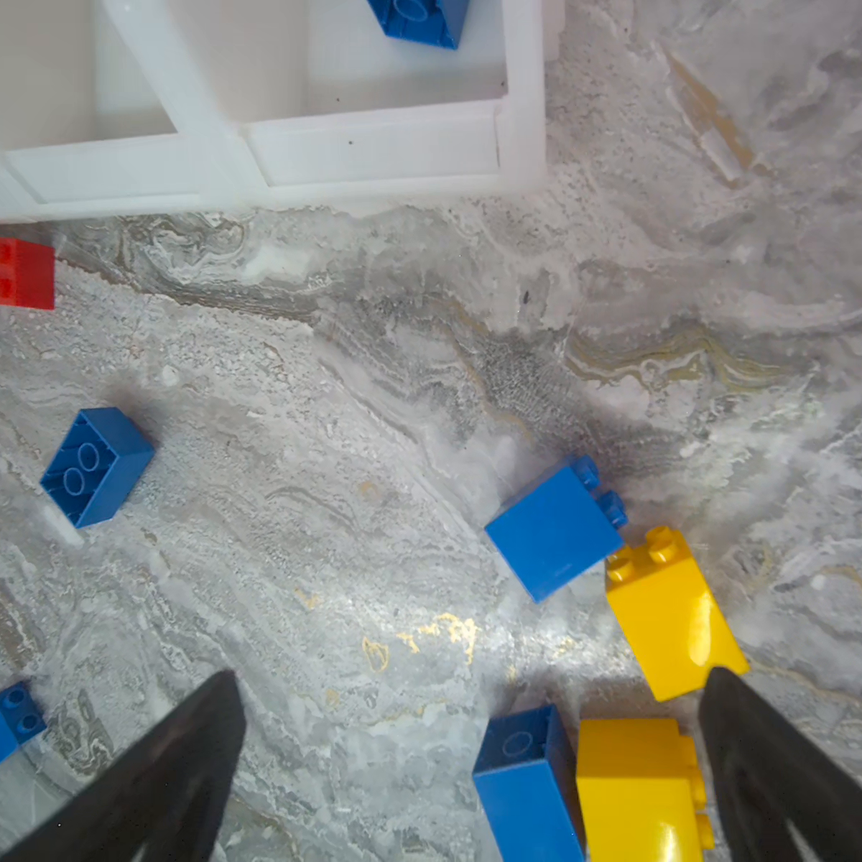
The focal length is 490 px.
- Let me know the length of the blue lego @ column 101, row 459. Give it in inches. Just the number.
= 2.2
- Give the 3D distance separating the yellow lego @ column 661, row 600 and the blue brick @ column 6, row 723. Give it in inches. Just the number.
= 14.5
- How much jaw opening does the blue lego @ column 101, row 459 require? Give it in inches. Just the number.
= 1.5
- At what distance from the camera does the blue lego @ column 101, row 459 appear? Give it in inches. Just the number.
= 9.3
